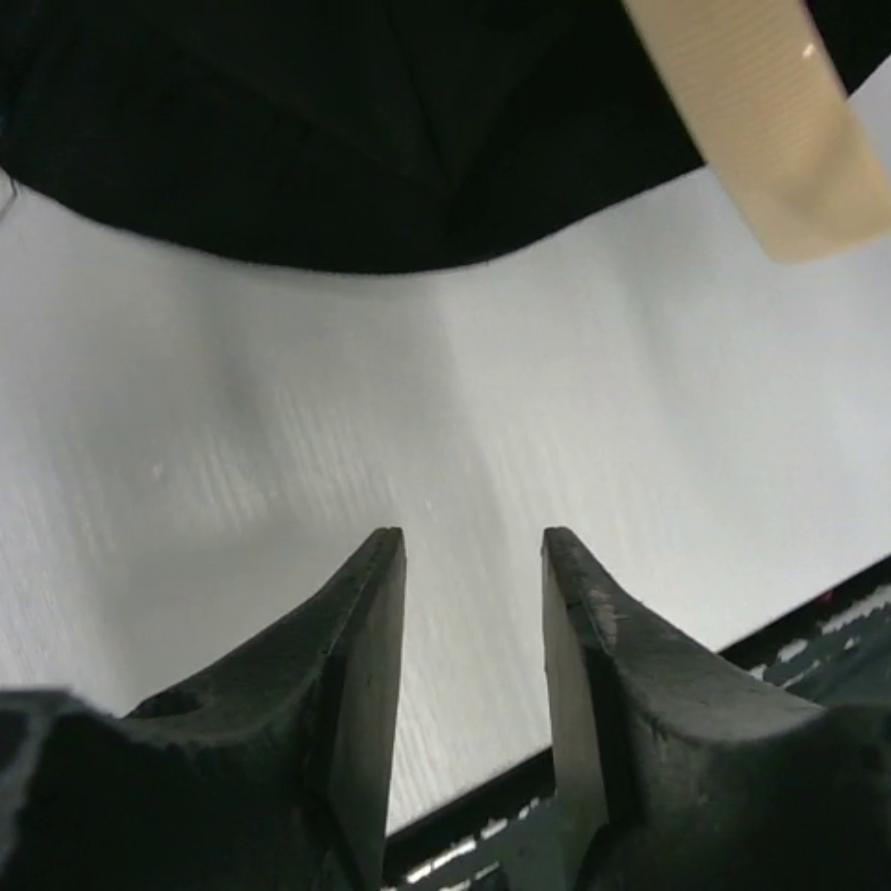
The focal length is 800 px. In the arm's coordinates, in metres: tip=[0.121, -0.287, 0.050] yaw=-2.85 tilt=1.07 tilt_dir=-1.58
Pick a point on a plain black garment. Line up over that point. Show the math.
Plain black garment: at (316, 134)
Where the gripper would land: (389, 547)
Error right in the image ≈ -0.022 m
Error up in the image ≈ 0.092 m
Image right, in the arm's axes = (cos(yaw), sin(yaw)) = (cos(-2.85), sin(-2.85)) = (-0.958, -0.287)
Image up, in the arm's axes = (-sin(yaw), cos(yaw)) = (0.287, -0.958)
Move = error right × image right + error up × image up = -0.022 × (-0.958, -0.287) + 0.092 × (0.287, -0.958) = (0.047, -0.082) m
Target = tip + move = (0.121, -0.287) + (0.047, -0.082) = (0.168, -0.369) m
Length of the move = √(0.047² + (-0.082)²) = 0.095 m
Lined up to begin with (within 0.02 m)? 0.095 ≥ 0.02, so no
